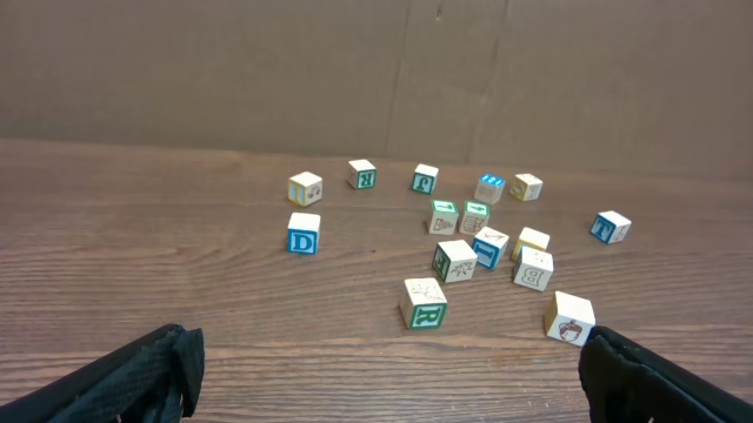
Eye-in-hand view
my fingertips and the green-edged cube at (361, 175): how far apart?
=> 43 cm.
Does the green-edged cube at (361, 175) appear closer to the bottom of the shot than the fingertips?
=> No.
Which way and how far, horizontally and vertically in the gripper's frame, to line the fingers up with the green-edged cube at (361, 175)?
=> Left by 2 cm, then down by 11 cm.
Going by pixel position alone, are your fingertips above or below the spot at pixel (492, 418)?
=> Above.
